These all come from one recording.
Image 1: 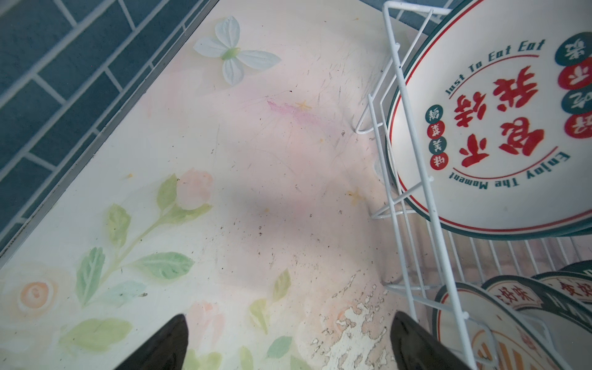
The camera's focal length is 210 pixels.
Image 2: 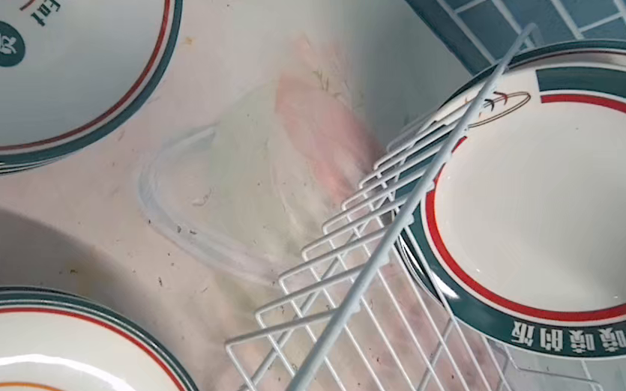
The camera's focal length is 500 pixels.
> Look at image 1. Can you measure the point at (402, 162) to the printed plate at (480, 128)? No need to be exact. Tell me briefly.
My estimate is 7 centimeters.
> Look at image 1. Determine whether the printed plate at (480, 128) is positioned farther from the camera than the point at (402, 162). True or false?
False
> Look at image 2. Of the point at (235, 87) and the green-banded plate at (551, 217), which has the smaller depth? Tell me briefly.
The point at (235, 87) is closest.
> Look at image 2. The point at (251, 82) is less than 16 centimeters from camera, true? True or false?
False
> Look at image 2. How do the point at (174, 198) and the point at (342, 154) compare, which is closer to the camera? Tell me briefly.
The point at (174, 198) sits closer.
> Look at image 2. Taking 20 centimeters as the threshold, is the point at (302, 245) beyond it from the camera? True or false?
True
